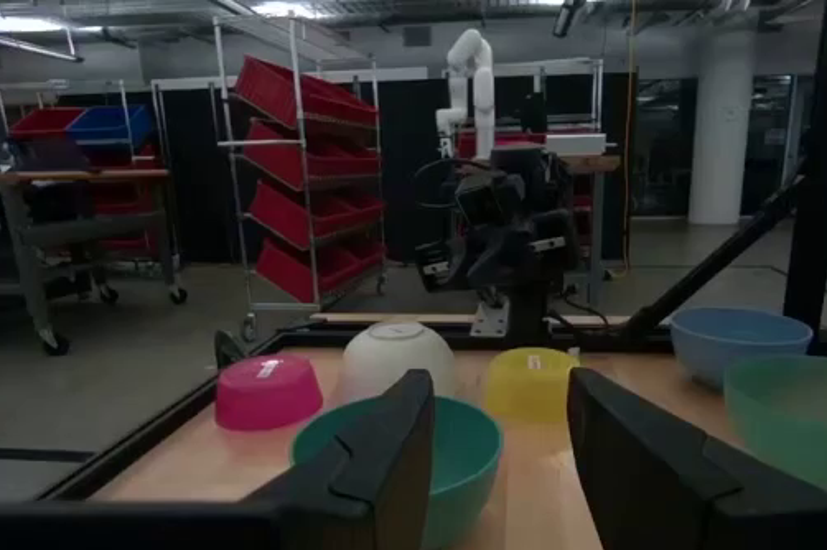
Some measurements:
[INFO] shift to point the gripper at the teal plastic bowl at x=467, y=435 (millimeters; use signs: + is right and up): (-4, -190)
[INFO] end effector to the teal plastic bowl at x=467, y=435 axial (millimeters): 266
